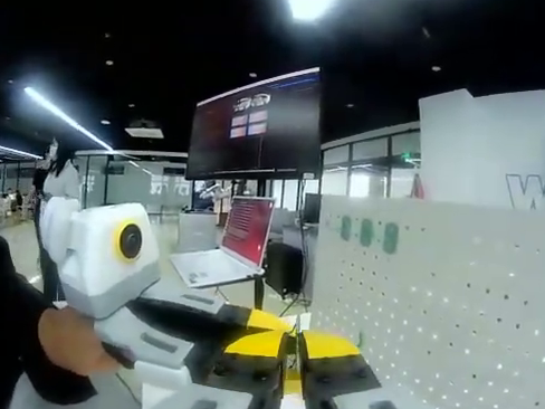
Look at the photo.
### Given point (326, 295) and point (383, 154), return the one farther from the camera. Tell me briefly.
The farther one is point (383, 154).

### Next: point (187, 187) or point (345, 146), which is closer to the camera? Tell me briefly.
Closer: point (345, 146)

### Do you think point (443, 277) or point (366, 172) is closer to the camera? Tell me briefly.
Point (443, 277) sits closer.

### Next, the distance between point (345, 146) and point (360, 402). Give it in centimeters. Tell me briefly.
505 centimetres or so.

